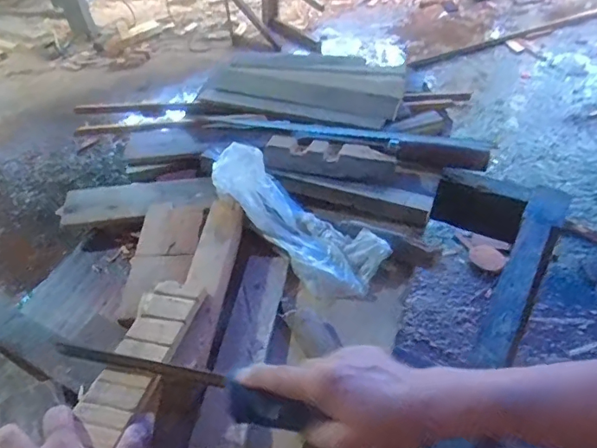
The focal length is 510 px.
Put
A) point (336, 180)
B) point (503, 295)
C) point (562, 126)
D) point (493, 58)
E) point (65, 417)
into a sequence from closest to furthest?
point (65, 417)
point (503, 295)
point (336, 180)
point (562, 126)
point (493, 58)

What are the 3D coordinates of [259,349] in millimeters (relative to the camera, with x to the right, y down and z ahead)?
(-39, 124, 506)

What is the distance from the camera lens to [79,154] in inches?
84.55

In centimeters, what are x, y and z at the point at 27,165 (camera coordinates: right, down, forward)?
(-114.0, -24.5, 215.2)

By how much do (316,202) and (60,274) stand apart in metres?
0.329

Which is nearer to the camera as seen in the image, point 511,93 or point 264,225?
point 264,225

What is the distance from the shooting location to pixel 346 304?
55.9cm

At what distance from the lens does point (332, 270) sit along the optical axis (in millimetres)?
570

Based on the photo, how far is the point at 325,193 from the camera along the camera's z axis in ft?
2.178

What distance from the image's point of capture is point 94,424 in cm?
41.4

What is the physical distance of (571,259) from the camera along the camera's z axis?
4.966 feet

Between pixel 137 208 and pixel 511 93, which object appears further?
pixel 511 93

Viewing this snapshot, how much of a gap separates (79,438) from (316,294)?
10.71 inches

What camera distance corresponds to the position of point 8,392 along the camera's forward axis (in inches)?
19.93

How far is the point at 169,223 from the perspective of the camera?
62.6 centimetres

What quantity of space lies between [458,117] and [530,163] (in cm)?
41.1

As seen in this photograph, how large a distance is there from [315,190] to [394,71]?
13.33 inches

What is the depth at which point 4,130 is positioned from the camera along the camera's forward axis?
239.5cm

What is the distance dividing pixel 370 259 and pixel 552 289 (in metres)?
1.070

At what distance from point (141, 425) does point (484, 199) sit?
0.529 meters

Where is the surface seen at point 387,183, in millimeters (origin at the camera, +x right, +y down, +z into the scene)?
(118, -53, 681)

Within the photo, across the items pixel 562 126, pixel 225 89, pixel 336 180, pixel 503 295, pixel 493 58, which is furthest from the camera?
pixel 493 58

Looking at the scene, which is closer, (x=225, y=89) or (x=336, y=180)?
(x=336, y=180)
